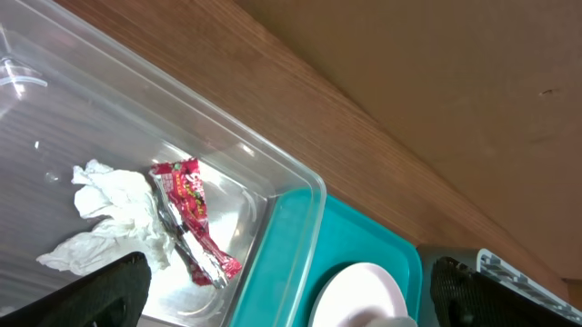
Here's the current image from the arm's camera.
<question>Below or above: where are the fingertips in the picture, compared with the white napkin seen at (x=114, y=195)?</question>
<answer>Below.</answer>
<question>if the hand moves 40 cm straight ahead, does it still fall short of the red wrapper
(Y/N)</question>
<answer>N.</answer>
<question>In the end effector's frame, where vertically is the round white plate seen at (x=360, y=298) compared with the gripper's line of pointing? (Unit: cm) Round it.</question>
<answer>Down 28 cm.</answer>
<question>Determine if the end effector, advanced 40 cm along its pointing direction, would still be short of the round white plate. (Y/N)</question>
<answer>N.</answer>
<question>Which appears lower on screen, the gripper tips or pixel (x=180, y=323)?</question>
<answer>Pixel (x=180, y=323).</answer>
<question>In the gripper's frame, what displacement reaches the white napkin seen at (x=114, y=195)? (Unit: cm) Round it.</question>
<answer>Left 16 cm, then down 7 cm, then forward 16 cm.</answer>
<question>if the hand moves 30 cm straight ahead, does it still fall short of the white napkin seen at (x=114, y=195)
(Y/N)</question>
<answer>N.</answer>
